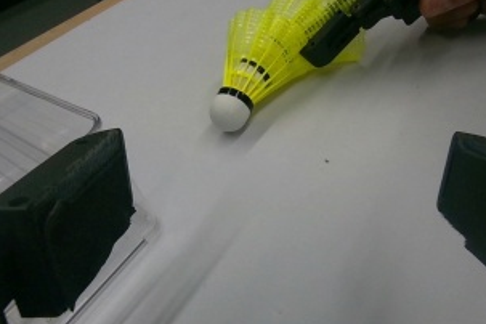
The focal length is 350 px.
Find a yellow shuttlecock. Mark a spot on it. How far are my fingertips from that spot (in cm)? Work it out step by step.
Where the fingertips would meet: at (290, 166), depth ≈ 11.2 cm
Yellow shuttlecock: at (273, 31), depth ≈ 24.3 cm
Forward = object depth − fingertip depth = 24.3 − 11.2 = 13.1 cm
Right of the fingertips ≈ 0.0 cm
Down from the fingertips ≈ -9.2 cm
Total distance = √(forward² + right² + down²) = √(13.1² + 0.0² + (-9.2)²) = 16.0 cm
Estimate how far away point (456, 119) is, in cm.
22.2
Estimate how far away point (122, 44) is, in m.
0.382
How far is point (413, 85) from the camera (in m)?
0.253
